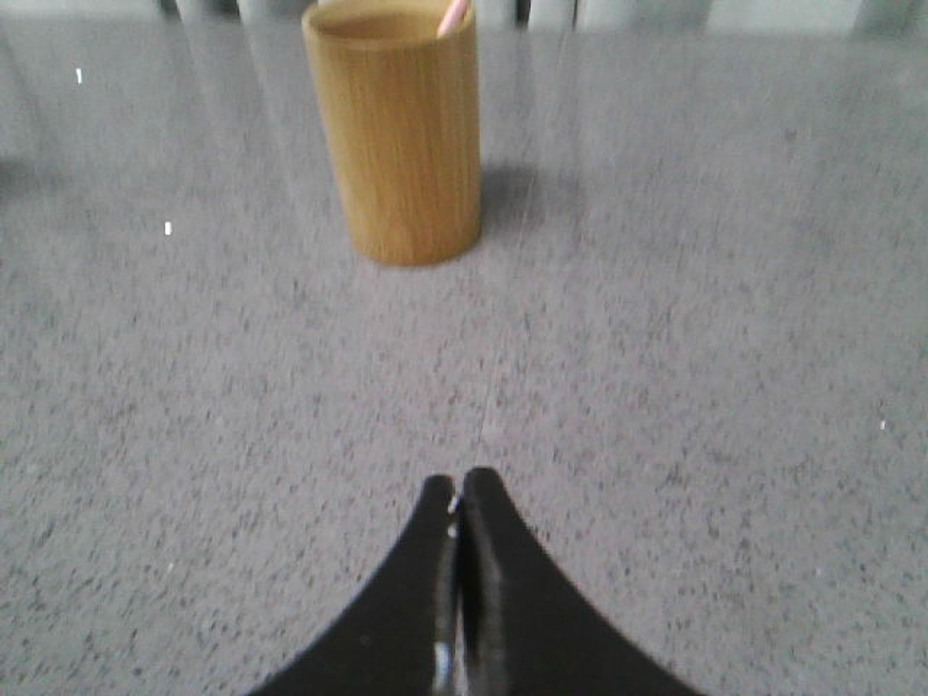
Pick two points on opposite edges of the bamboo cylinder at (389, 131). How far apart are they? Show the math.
Physical size ≈ 7.7 cm
Endpoints: (327, 134), (479, 129)
Apparent size = √((479 − 327)² + (134 − 129)²) = 152 px
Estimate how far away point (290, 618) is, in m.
0.259
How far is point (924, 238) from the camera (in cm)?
40.1
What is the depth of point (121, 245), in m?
0.430
